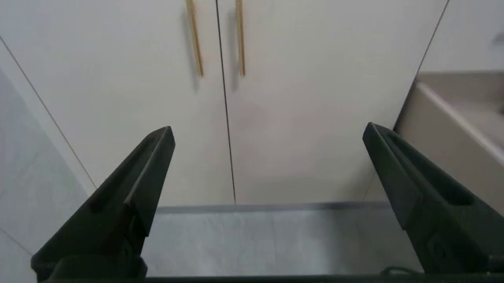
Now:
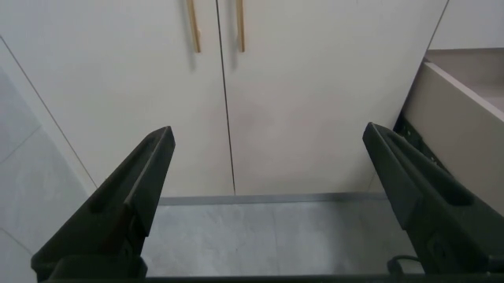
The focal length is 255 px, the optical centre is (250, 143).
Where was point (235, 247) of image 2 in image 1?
[236, 255]
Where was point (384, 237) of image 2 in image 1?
[380, 245]
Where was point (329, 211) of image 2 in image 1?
[326, 220]
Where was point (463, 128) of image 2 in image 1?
[451, 148]
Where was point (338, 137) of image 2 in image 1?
[334, 151]
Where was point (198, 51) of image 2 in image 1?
[201, 74]
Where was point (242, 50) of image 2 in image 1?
[243, 73]
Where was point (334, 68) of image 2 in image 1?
[330, 89]
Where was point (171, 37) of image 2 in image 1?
[175, 61]
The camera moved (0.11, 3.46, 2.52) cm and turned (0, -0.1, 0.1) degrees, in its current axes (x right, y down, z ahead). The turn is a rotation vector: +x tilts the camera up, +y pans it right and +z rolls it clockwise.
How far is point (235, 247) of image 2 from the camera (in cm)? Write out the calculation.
Same point in image 1: (236, 255)
Lens distortion: small
Corrected for the turn = (236, 255) rotated by (0, 0.1, -0.1) degrees = (237, 255)
Shift in y = 255 - 247 = 8 px, too small to triangulate
Depth by eye ~ 76.2 cm
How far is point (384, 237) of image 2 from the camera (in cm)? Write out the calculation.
Same point in image 1: (380, 245)
Lens distortion: small
Corrected for the turn = (380, 245) rotated by (0, 0.1, -0.1) degrees = (381, 245)
Shift in y = 245 - 237 = 8 px, too small to triangulate
Depth by eye ~ 77.2 cm
